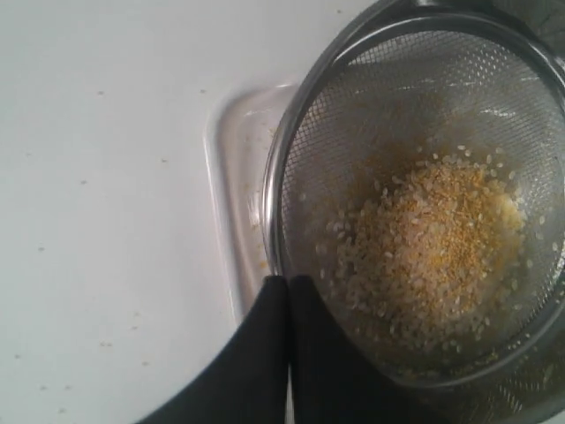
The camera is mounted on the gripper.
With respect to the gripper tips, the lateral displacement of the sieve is 7 cm right.
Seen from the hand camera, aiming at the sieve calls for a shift up.
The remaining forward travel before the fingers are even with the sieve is 12 cm.
